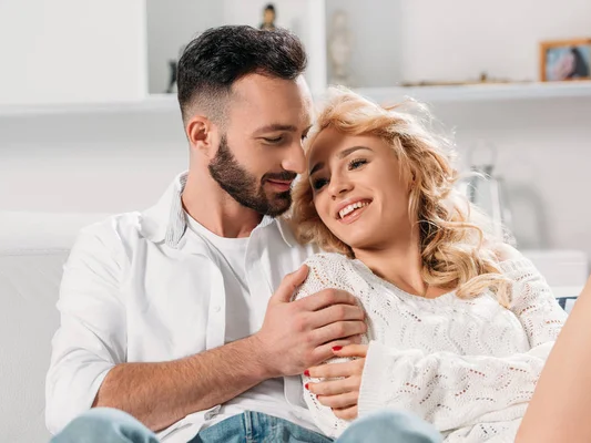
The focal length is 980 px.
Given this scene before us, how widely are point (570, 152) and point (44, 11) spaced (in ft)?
6.66

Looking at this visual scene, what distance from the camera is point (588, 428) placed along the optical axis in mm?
1233

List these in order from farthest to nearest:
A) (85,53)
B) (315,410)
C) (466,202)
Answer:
1. (85,53)
2. (466,202)
3. (315,410)

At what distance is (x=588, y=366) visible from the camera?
1.24 m

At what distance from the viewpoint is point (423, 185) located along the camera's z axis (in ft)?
6.14

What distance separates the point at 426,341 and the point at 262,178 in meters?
0.48

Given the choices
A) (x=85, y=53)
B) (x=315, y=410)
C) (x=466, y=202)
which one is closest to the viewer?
(x=315, y=410)

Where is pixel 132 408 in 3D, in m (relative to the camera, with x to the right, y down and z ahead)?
(-0.27, 0.31, 1.62)

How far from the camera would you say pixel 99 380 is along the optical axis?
64.3 inches

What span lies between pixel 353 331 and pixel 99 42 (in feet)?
6.96

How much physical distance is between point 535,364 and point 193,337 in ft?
1.99

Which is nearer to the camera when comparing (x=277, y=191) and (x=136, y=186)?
(x=277, y=191)

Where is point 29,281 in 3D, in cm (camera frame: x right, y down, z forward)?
(-55, 12, 200)

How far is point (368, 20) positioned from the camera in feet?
12.3

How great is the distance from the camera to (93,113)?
12.3 feet

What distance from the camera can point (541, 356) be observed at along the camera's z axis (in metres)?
1.63

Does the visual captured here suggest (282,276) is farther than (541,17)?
No

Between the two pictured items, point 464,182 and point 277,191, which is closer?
point 277,191

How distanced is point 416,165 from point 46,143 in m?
2.25

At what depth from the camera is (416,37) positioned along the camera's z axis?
12.3 feet

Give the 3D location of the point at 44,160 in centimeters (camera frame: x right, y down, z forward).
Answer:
(-97, -24, 375)

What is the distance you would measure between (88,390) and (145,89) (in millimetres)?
1989

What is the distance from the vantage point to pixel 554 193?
3795 mm
